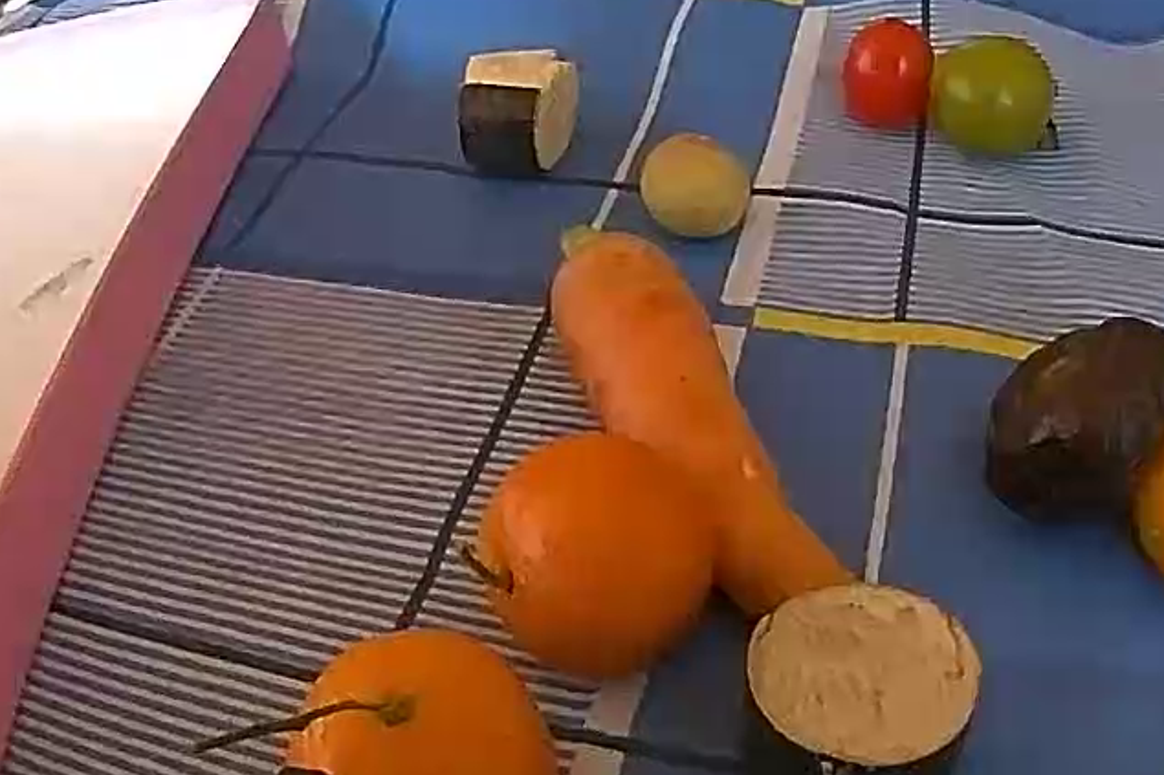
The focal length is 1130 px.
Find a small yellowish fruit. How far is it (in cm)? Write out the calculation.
Pixel: (691, 185)
Edge pixels: (633, 186), (750, 186)
Apparent size = 750 - 633 = 117 px
Actual size ≈ 2.8 cm
Distance from the camera = focal length * actual size / apparent size = 1130 * 2.8 / 117 = 27.0 cm
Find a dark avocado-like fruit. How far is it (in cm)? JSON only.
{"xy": [1084, 414], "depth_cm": 19.1}
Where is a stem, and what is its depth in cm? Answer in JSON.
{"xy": [391, 709], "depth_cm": 14.7}
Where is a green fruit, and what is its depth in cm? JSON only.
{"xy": [990, 90], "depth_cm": 27.8}
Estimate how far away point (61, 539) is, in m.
0.20
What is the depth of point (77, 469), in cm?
20.6
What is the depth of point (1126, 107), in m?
0.31
